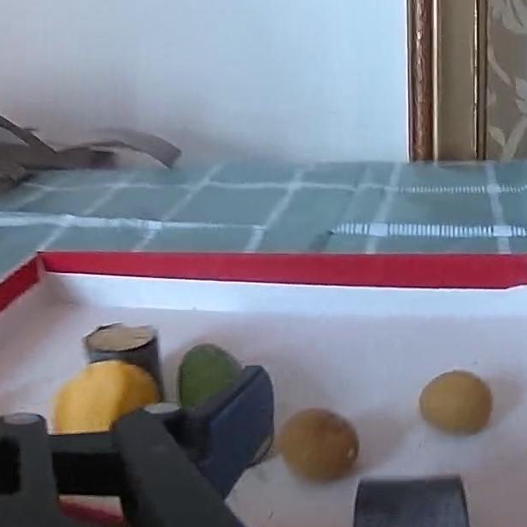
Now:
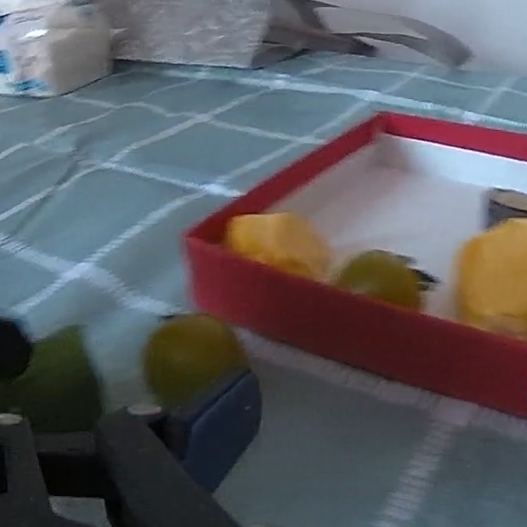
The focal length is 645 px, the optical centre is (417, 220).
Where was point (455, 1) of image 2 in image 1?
[175, 92]
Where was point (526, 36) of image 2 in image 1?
[248, 114]
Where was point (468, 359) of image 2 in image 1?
hidden
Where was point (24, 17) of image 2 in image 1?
out of view
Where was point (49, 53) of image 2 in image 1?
out of view
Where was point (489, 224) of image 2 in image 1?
[88, 366]
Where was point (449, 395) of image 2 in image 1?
out of view
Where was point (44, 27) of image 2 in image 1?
out of view
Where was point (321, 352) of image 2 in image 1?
out of view
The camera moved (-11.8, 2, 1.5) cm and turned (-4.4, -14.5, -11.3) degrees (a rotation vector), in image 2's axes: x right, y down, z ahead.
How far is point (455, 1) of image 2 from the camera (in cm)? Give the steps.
In image 1: (175, 92)
Lens distortion: too large to triangulate
Depth ≈ 82.2 cm
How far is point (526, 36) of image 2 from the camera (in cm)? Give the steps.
In image 1: (248, 114)
Lens distortion: too large to triangulate
Depth ≈ 80.9 cm
